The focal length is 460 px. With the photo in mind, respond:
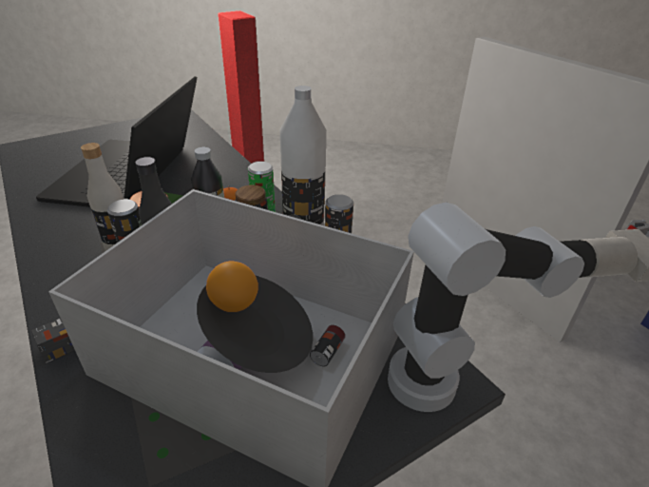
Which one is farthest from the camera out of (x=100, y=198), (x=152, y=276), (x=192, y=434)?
(x=100, y=198)

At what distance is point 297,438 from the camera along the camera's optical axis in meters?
0.514

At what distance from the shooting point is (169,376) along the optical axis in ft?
1.873

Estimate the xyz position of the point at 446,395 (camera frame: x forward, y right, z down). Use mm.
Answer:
(644, 168, 210)

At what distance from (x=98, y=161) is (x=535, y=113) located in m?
1.594

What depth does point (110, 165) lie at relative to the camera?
1222mm

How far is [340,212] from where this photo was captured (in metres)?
0.849

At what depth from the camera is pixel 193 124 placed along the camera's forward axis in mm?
1493

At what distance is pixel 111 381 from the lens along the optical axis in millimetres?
663

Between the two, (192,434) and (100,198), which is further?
(100,198)

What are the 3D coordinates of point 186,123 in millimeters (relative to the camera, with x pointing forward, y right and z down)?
(1273, -379, -329)

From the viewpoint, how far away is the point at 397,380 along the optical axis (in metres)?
0.659

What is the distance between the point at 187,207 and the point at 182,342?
0.232m

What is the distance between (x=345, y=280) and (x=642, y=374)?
175.0 cm

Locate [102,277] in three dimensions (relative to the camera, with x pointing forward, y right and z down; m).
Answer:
(0.665, -0.324, 0.049)

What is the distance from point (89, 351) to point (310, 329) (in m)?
0.316

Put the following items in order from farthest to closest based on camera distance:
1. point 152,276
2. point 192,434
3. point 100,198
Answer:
point 100,198 → point 152,276 → point 192,434

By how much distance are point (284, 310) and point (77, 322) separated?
0.294 meters

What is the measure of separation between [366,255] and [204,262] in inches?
13.77

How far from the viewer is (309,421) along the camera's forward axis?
1.592ft

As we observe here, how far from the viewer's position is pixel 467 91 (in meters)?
2.040
